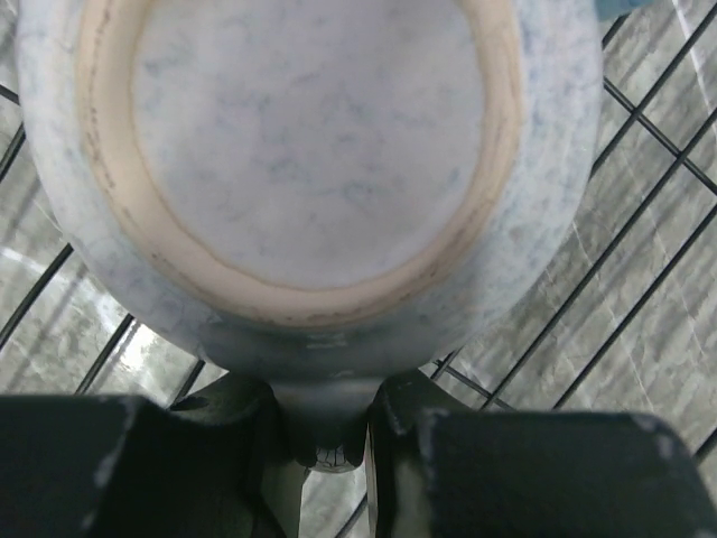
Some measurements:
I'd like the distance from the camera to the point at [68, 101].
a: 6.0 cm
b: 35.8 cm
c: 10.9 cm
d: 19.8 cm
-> a
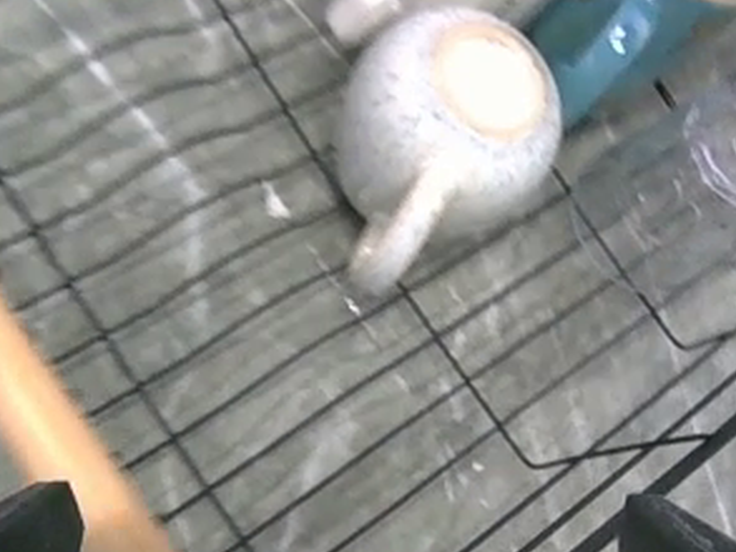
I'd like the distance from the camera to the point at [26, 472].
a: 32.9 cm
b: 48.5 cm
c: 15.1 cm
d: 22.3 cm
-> d
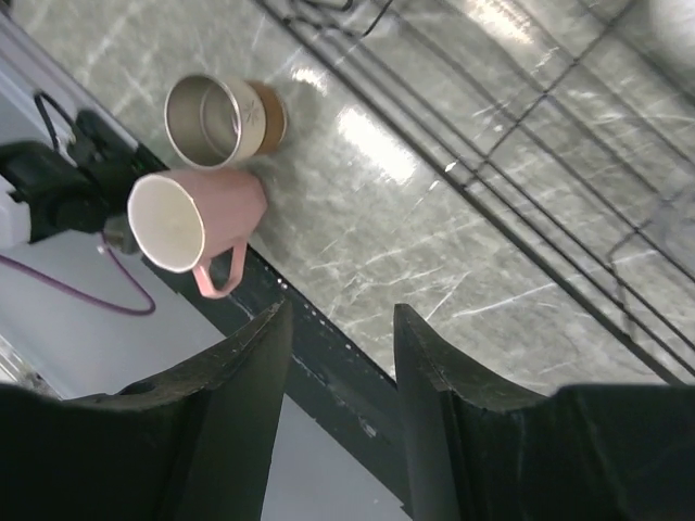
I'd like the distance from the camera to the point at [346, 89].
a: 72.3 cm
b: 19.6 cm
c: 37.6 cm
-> c
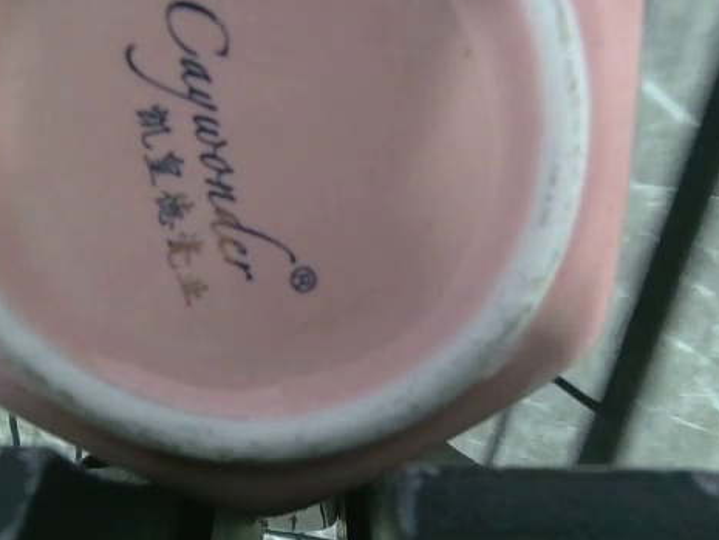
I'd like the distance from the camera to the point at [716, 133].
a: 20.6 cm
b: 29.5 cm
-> b
